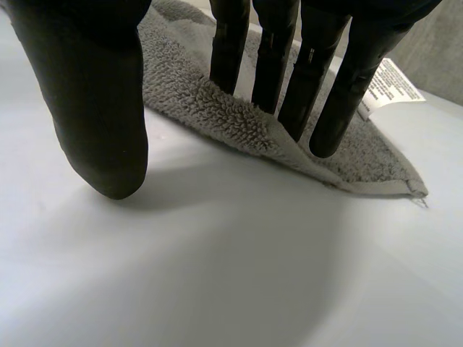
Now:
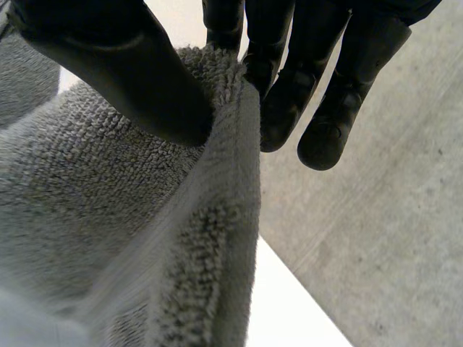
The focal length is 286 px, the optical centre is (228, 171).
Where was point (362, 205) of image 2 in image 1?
out of view
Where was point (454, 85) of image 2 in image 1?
out of view
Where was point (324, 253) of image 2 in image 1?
[444, 30]
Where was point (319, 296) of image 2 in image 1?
[444, 89]
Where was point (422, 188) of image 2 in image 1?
out of view
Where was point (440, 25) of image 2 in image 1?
out of view
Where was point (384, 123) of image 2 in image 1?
out of view
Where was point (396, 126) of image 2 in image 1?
out of view
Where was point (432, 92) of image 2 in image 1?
out of view
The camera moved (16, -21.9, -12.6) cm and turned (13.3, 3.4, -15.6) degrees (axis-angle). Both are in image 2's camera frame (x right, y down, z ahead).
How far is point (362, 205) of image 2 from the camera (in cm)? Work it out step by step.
In image 1: out of view, so can't triangulate
Depth ~ 63.9 cm
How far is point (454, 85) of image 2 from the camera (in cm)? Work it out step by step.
In image 1: out of view, so can't triangulate
Depth ~ 54.8 cm
